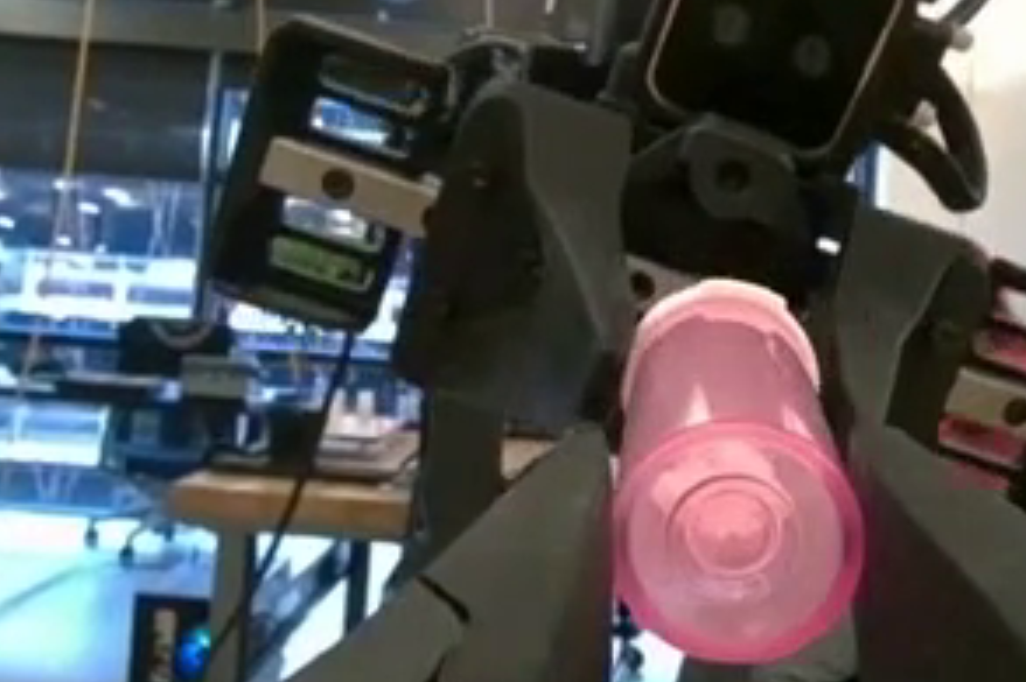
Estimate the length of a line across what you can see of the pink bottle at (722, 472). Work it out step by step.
Physical span ≈ 1.8 cm
Edge pixels: (622, 478), (839, 466)
Span in the image = sqrt((839 - 622)^2 + (478 - 466)^2) = 217 px
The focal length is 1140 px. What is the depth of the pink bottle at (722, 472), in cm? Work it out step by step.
Distance = focal length * physical span / span in the image = 1140 * 1.8 / 217 = 9.5 cm
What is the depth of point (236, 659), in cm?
180.1
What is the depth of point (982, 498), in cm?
8.7
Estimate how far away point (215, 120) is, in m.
4.088
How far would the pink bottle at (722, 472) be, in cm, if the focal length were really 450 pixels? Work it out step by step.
Distance = focal length * physical span / span in the image = 450 * 1.8 / 217 = 3.7 cm
